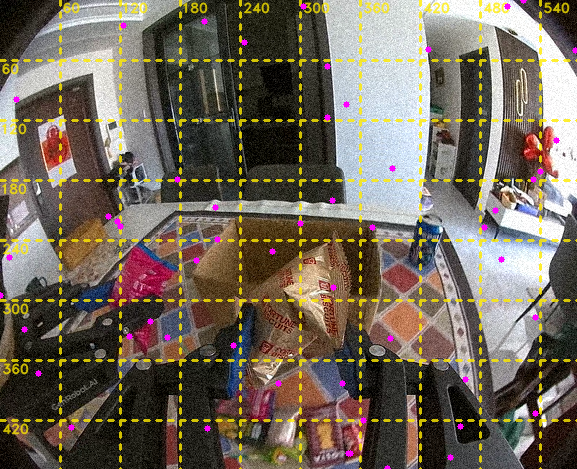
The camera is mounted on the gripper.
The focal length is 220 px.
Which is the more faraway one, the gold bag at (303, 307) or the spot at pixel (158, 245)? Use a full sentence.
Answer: Of the pair the gold bag at (303, 307) and the spot at pixel (158, 245), the one farther out is the spot at pixel (158, 245).
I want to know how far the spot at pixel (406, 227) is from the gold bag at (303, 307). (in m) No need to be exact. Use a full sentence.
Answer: The spot at pixel (406, 227) and the gold bag at (303, 307) are 0.59 metres apart.
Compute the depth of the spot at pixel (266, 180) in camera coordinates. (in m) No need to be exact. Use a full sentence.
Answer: The range from the camera to the spot at pixel (266, 180) is 0.78 metres.
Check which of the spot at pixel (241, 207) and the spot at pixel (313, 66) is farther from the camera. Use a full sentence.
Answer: Between the spot at pixel (241, 207) and the spot at pixel (313, 66), the one lying at greater depth is the spot at pixel (313, 66).
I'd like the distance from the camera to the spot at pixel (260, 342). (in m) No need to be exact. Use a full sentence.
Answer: Along the camera's viewing axis, the spot at pixel (260, 342) is 0.10 metres out.
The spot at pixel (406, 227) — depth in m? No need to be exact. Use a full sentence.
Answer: The estimated depth of the spot at pixel (406, 227) from the camera is 0.57 metres.
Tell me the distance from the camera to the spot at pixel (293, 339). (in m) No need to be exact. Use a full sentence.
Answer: The camera sees the spot at pixel (293, 339) at a depth of 0.10 metres.
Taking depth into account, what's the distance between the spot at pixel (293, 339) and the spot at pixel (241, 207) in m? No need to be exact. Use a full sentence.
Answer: The spot at pixel (293, 339) and the spot at pixel (241, 207) sit about 0.71 metres from each other.
